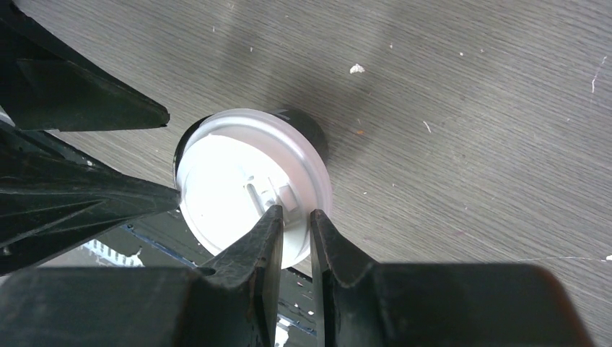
Camera distance of the spot at pixel (309, 304), in centimeters? No need to be exact. Format: JSON

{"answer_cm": 32}

Could you work out the distance between the spot at pixel (90, 250) and the spot at pixel (199, 215), in centimeters? No need to be exact. Format: JSON

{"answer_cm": 31}

Which lies at a shorter distance from the camera: the spot at pixel (92, 194) or the spot at pixel (90, 250)? Format: JSON

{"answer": "spot at pixel (92, 194)"}

distance from camera to the spot at pixel (330, 111), in centimeters? No need to be exact. Format: JSON

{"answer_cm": 24}

